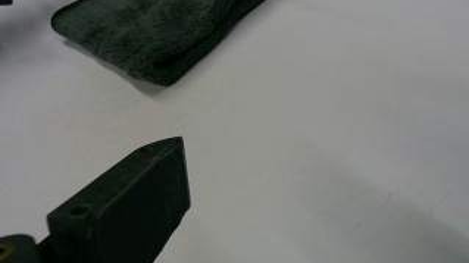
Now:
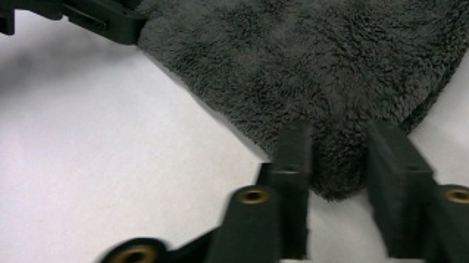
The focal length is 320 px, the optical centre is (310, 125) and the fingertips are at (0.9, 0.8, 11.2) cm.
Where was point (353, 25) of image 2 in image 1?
[175, 8]
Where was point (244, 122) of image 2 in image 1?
[115, 56]
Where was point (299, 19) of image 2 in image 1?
[155, 11]
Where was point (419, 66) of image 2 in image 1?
[198, 22]
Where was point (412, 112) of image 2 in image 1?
[195, 43]
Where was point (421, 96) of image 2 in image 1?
[197, 34]
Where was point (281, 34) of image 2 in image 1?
[144, 17]
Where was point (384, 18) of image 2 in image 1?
[196, 6]
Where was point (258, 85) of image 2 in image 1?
[124, 39]
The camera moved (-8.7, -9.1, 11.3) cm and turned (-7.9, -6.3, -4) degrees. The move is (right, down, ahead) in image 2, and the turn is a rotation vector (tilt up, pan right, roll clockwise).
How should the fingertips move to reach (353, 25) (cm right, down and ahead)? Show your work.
In image 1: (175, 8)
Lens distortion: small
With the camera's turn undone = (175, 8) rotated by (7.9, 6.3, 4) degrees = (218, -48)
Disparity in x = 218 - 353 = -135 px
Pixels from centre = 218 - 310 = -92 px
Depth = (focal length * move right - pixels from centre * move ahead) / disparity = (320 * (-8.7) - (-92) * 11.3) / (-135) = (-2784 - (-1039.6)) / (-135) = -1744.4 / (-135) = 12.9 cm
Right of the camera = (x - centre x) * depth / focal length = (353 - 310) * 12.9 / 320 = 1.7 cm
Down from the camera = (y - centre y) * depth / focal length = (25 - 125) * 12.9 / 320 = -4.0 cm
Offset = (right, down, depth) - fingertips = (1.7, -4.0, 12.9) - (0.9, 0.8, 11.2) = (0.8, -4.8, 1.7) cm
Between the fingers? no
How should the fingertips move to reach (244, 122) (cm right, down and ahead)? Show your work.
In image 1: (115, 56)
Lens distortion: small
With the camera's turn undone = (115, 56) rotated by (7.9, 6.3, 4) degrees = (160, 1)
Disparity in y = 1 - 122 = -121 px
Pixels from centre = 1 - 125 = -124 px
Depth = (focal length * move down - pixels from centre * move ahead) / disparity = (320 * (-9.1) - (-124) * 11.3) / (-121) = (-2912 - (-1401.2)) / (-121) = -1510.8 / (-121) = 12.5 cm
Right of the camera = (x - centre x) * depth / focal length = (244 - 310) * 12.5 / 320 = -2.6 cm
Down from the camera = (y - centre y) * depth / focal length = (122 - 125) * 12.5 / 320 = -0.1 cm
Offset = (right, down, depth) - fingertips = (-2.6, -0.1, 12.5) - (0.9, 0.8, 11.2) = (-3.5, -0.9, 1.3) cm
Between the fingers? maybe
